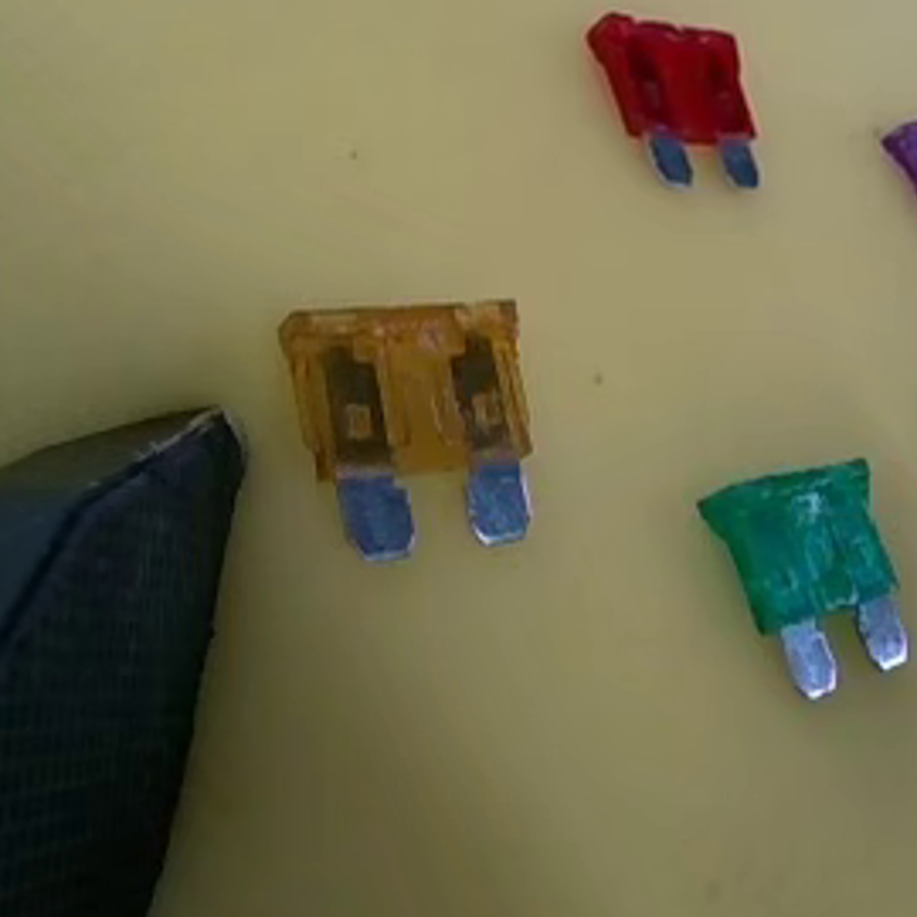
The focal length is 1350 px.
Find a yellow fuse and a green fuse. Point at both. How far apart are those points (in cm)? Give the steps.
Yellow fuse: pixel (405, 385), depth ≈ 10.2 cm
Green fuse: pixel (803, 538), depth ≈ 11.7 cm
Gap across the image ≈ 3.5 cm
Depth gap = 11.7 - 10.2 = 1.5 cm
Straight-line distance = √(gap across the image² + depth gap²) = √(3.5² + 1.5²) = 3.8 cm
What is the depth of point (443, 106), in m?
0.121
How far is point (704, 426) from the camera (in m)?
0.119
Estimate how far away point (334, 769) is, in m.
0.085
